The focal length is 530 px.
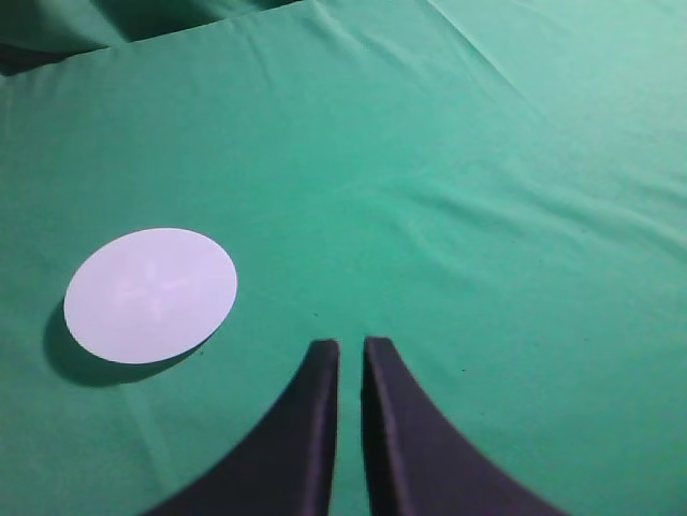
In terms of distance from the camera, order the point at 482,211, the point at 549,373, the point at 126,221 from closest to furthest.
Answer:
the point at 549,373, the point at 482,211, the point at 126,221

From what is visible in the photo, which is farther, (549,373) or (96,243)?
(96,243)

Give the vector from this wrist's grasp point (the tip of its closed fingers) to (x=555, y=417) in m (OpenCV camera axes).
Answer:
(0.121, 0.072, 0.189)

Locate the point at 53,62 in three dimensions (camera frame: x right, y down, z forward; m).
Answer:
(-0.351, -0.214, 0.644)

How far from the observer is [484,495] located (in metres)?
0.064

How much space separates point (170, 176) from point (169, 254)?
0.335 ft

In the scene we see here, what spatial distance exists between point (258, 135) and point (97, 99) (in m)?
0.203

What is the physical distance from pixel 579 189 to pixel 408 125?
0.533 feet

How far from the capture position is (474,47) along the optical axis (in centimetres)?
57.8

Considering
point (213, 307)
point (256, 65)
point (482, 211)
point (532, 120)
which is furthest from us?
point (256, 65)

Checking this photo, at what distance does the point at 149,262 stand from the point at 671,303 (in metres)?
0.369

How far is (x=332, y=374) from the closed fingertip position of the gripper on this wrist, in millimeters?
23

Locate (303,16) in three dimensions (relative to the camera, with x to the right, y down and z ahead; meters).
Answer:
(-0.050, -0.277, 0.659)

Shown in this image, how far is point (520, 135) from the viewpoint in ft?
1.559

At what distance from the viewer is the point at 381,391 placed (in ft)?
0.303

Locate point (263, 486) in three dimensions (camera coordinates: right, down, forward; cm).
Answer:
(-1.0, 3.0, 6.6)

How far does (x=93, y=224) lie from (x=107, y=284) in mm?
84

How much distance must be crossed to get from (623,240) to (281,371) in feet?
0.861

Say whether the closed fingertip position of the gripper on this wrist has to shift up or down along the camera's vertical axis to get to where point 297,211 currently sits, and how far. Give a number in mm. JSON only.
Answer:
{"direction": "up", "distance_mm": 56}

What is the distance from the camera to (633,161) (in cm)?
44.0

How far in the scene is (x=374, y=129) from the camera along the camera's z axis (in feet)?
1.640

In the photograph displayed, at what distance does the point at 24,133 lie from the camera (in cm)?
54.7

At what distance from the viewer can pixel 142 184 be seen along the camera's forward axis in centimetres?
47.9

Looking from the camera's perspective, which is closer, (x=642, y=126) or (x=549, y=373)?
(x=549, y=373)

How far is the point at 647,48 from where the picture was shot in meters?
0.545

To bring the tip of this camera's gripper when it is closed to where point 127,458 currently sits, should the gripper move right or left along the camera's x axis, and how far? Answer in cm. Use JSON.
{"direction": "left", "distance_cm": 13.1}

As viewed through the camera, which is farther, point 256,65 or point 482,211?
point 256,65
